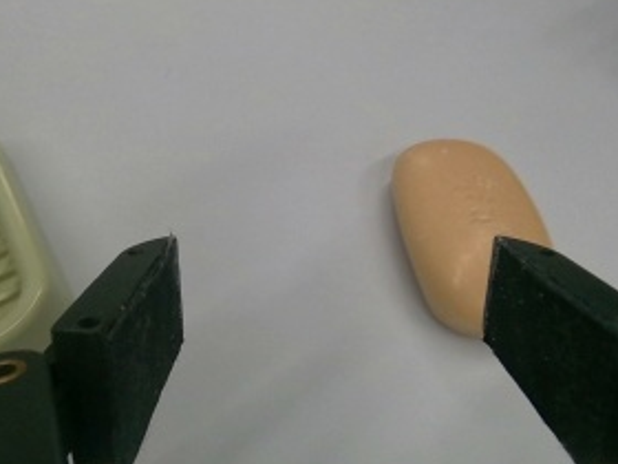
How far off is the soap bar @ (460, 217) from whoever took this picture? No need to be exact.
181 mm
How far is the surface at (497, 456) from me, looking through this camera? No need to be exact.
158 mm
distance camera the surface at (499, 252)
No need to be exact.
96 mm
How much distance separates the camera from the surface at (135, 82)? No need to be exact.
241 mm
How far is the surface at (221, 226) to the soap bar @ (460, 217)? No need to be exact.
93 mm
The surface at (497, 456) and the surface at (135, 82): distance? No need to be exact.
228 mm
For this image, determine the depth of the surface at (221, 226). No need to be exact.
196 mm
